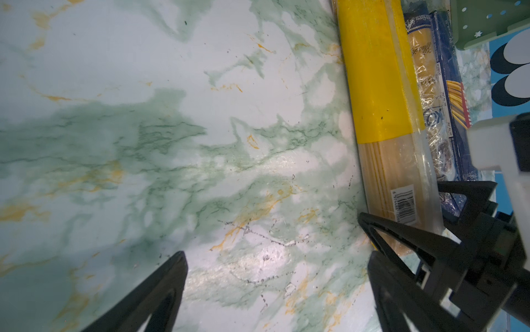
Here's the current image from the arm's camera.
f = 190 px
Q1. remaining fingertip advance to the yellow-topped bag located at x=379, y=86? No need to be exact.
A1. Roughly 12 centimeters.

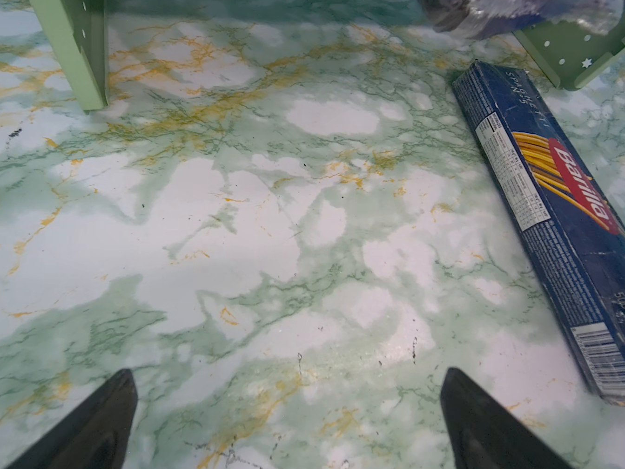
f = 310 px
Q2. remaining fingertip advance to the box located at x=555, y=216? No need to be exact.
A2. Roughly 14 centimeters.

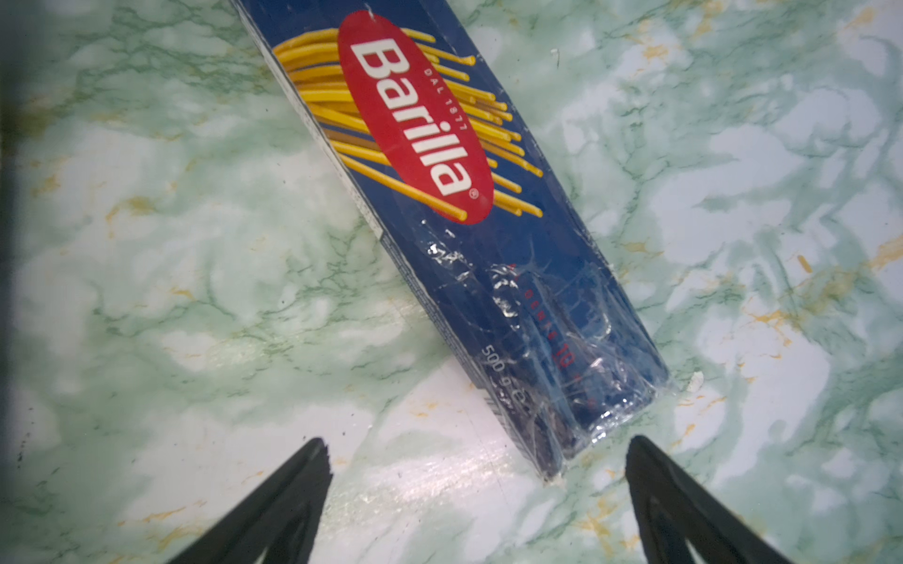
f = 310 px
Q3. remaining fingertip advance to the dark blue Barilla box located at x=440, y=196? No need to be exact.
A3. Roughly 5 centimeters.

